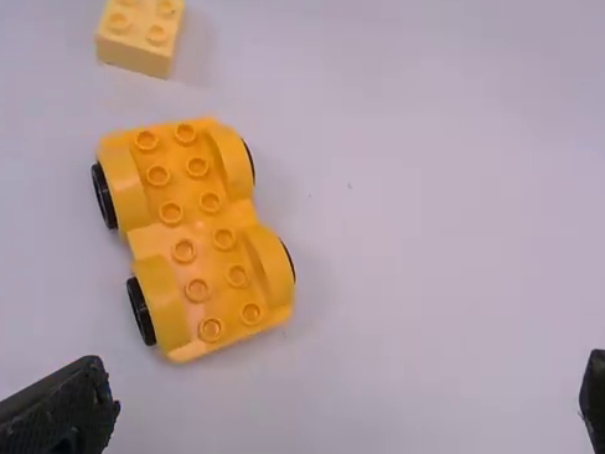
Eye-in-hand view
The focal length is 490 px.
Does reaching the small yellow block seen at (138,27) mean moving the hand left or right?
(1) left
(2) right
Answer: 1
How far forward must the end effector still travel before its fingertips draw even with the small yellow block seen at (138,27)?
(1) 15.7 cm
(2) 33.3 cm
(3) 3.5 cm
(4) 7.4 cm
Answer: 1
